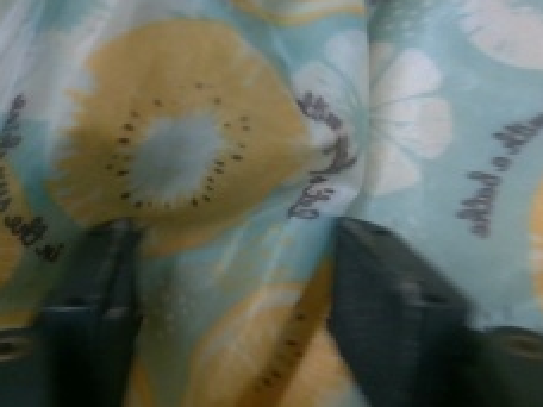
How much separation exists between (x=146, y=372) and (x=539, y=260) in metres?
0.080

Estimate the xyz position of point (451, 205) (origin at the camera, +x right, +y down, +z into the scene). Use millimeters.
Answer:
(37, 1, 115)

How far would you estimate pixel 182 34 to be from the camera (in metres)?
0.094

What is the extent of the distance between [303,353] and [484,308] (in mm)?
40

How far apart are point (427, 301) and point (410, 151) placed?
5.3 centimetres

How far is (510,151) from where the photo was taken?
0.116 metres

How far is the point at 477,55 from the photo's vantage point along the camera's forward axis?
0.404 ft

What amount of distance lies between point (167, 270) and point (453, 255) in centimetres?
5.9

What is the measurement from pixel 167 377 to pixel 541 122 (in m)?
0.092

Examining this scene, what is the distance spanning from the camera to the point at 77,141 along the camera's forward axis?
0.297ft

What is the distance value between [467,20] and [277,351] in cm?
8.7

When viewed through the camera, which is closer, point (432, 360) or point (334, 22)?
point (432, 360)

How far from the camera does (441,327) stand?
0.073m

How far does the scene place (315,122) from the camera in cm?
9.7

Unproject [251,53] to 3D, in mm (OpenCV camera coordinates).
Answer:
(-4, -27, 96)

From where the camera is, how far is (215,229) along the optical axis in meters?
0.098

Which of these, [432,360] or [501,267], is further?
[501,267]

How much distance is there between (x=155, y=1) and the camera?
0.092m

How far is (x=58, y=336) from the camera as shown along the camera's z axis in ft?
0.226

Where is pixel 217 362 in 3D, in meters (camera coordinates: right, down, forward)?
(-0.010, 0.029, 0.091)

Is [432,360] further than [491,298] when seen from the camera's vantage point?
No
